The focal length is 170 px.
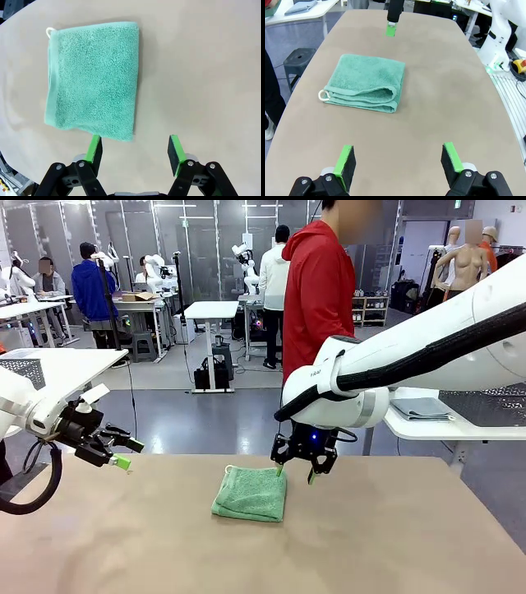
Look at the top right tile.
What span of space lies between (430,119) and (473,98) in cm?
15.8

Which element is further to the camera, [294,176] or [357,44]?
[357,44]

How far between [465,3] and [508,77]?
4.249 ft

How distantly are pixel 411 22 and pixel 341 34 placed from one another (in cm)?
32.7

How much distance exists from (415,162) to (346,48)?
0.423 metres

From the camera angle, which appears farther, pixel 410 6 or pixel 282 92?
pixel 410 6

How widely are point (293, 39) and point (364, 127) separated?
2612 millimetres

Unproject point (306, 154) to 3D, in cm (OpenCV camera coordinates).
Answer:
(-17.6, 11.1, 28.3)

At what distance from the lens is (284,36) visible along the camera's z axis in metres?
2.263

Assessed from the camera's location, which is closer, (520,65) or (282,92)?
(520,65)

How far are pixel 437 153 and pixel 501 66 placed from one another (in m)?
0.707

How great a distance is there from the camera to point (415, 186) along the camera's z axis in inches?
10.59

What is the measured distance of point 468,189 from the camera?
0.257 ft

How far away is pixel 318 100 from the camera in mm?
376

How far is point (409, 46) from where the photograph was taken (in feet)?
1.878

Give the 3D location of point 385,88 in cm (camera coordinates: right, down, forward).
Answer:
(-2.3, -2.2, 38.1)

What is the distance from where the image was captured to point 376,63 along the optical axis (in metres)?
0.452

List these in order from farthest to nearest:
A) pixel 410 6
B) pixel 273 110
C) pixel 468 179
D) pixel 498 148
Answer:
pixel 410 6 → pixel 273 110 → pixel 498 148 → pixel 468 179

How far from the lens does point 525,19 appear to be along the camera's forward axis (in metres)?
0.499

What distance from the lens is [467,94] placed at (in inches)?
17.35

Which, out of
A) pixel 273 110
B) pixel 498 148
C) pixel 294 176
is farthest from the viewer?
pixel 273 110

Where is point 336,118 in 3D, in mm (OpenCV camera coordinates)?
(-130, 45, 347)

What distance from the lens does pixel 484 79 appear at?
502 millimetres
